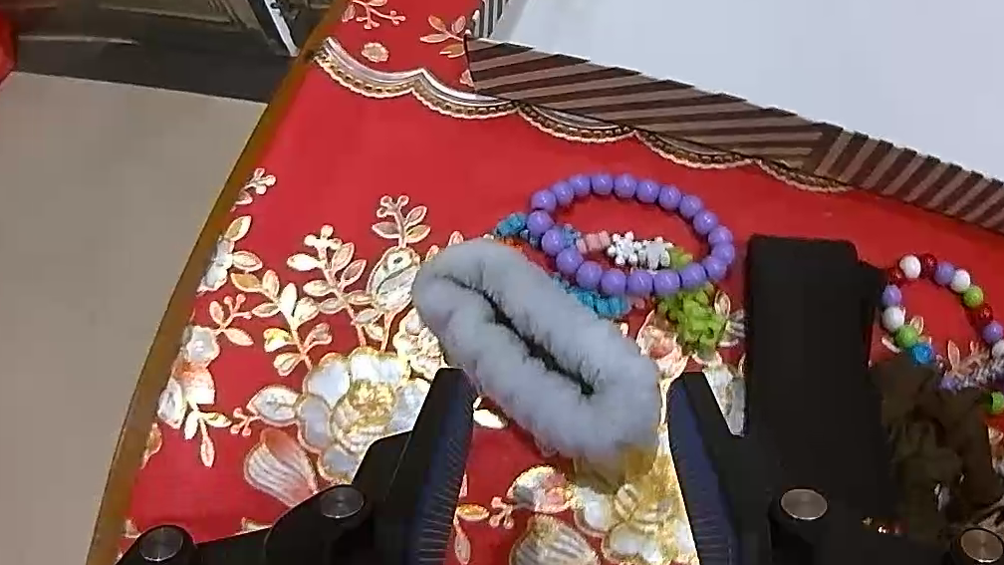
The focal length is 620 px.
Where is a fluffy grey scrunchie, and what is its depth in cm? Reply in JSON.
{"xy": [561, 368], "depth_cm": 17.4}
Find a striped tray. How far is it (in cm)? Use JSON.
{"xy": [511, 71], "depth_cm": 24.2}
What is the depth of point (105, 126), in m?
1.282
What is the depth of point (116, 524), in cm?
17.5
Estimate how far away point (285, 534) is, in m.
0.070
